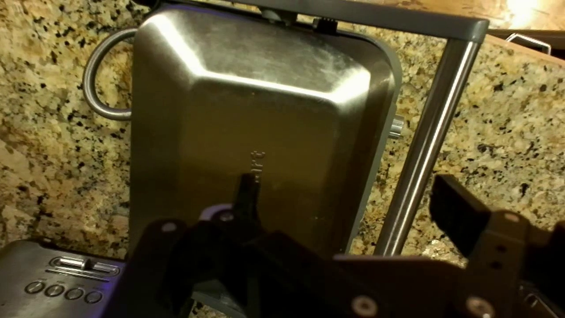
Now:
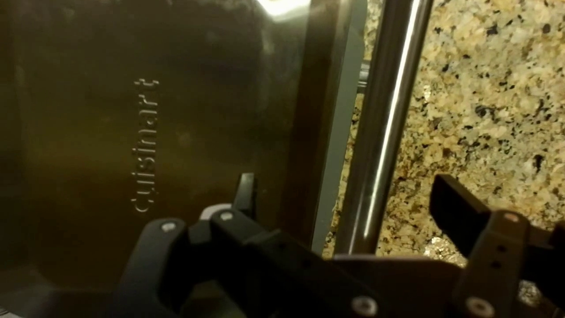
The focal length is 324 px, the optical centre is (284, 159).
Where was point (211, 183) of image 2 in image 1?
[289, 213]
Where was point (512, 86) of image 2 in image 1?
[509, 131]
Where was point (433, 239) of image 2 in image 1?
[433, 241]
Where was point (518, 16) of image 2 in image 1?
[521, 77]
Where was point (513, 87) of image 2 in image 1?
[510, 131]
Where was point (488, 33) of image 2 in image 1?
[495, 90]
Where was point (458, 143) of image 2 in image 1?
[461, 171]
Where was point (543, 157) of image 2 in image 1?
[528, 185]
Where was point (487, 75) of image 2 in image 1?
[490, 121]
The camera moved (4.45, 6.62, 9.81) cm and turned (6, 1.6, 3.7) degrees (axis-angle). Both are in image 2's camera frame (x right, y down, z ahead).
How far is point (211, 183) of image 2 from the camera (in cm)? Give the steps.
In image 1: (289, 213)
Lens distortion: small
With the camera's turn undone = (289, 213) rotated by (-6, -1.6, -3.7) degrees = (285, 248)
Shift in x = 285 - 211 = 74 px
Pixels from centre = 285 - 284 = 1 px
Depth = (focal length × move right - pixels from centre × move ahead) / shift = (324 × 4.45 - 1 × 9.81) / 74 = (1441.8 - 9.81) / 74 = 1431.99 / 74 = 19.4 cm
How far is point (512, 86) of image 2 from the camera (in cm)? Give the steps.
In image 1: (509, 131)
Lens distortion: small
With the camera's turn undone = (509, 131) rotated by (-6, -1.6, -3.7) degrees = (493, 151)
Shift in y = 151 - 86 = 65 px
Pixels from centre = 151 - 159 = -8 px
Depth = (focal length × move down - pixels from centre × move ahead) / shift = (324 × 6.62 - (-8) × 9.81) / 65 = (2144.88 - (-78.48)) / 65 = 2223.36 / 65 = 34.2 cm
